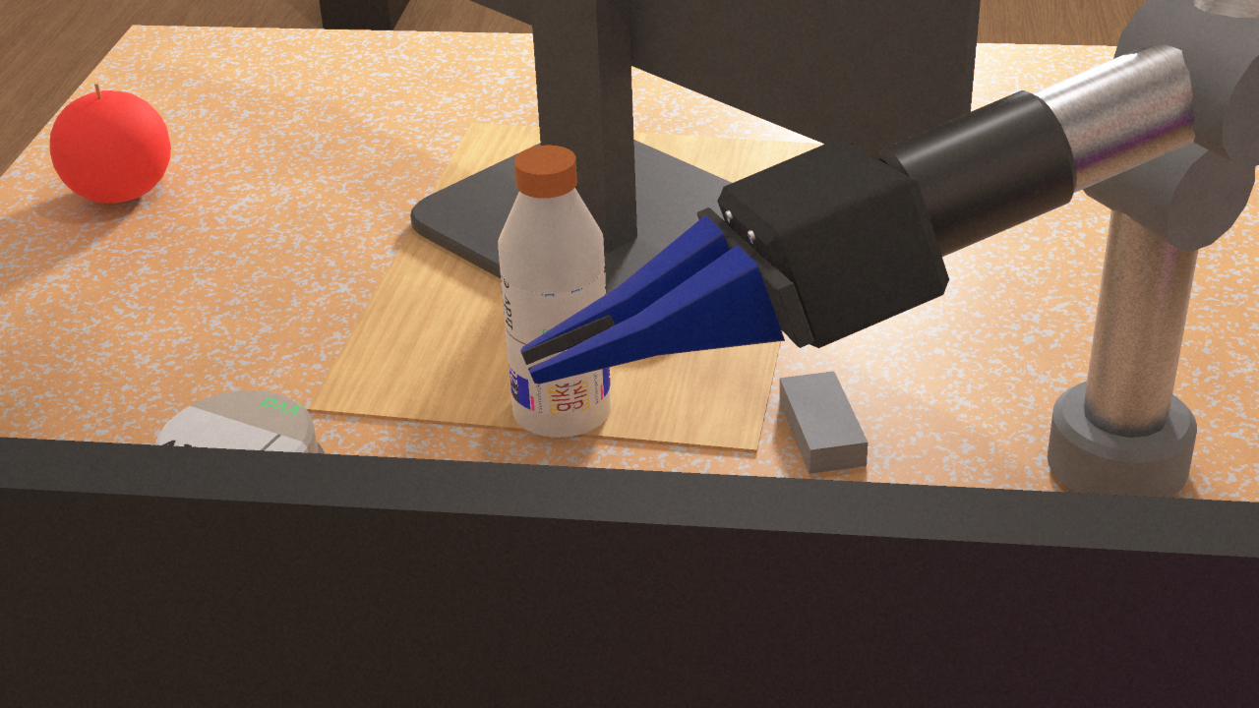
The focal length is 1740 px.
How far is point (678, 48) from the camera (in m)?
0.956
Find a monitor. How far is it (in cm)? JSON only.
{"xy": [730, 59], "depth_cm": 92.9}
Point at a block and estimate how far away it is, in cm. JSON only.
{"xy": [822, 422], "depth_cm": 88.8}
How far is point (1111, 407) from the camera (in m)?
0.832
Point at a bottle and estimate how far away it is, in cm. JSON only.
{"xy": [551, 289], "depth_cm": 85.5}
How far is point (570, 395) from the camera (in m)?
0.893
